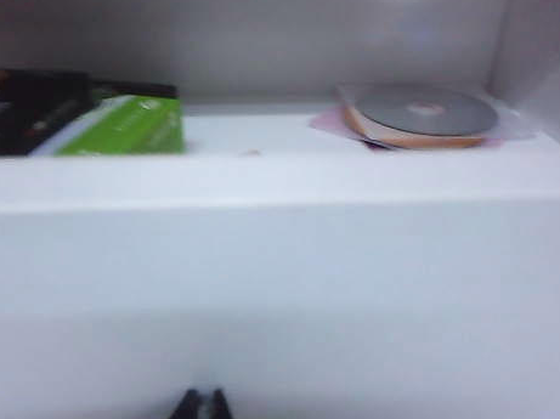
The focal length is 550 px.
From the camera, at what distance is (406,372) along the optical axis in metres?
0.107

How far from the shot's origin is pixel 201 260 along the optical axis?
9.0cm

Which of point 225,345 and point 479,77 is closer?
point 225,345

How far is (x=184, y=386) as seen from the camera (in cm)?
9.9

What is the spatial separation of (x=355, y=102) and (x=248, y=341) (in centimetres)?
39.6

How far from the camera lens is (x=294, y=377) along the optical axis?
10.3 cm

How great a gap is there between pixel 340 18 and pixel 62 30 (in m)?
0.229

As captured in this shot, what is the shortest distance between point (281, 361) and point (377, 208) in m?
0.033

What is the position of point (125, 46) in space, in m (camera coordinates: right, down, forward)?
(-0.127, -0.134, 0.446)

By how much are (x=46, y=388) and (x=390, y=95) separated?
0.437m

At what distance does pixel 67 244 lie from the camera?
0.086m

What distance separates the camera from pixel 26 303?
0.292 feet

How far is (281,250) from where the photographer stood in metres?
0.092

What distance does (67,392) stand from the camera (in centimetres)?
9.7

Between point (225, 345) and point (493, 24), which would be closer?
point (225, 345)

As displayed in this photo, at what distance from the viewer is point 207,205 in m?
0.087

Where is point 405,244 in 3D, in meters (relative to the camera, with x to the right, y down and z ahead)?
(0.021, 0.006, 0.095)

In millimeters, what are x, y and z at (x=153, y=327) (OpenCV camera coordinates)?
(-21, 20, 94)

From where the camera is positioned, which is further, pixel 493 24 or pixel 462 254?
pixel 493 24

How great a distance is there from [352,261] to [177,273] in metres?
0.030

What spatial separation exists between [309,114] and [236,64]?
0.249 ft
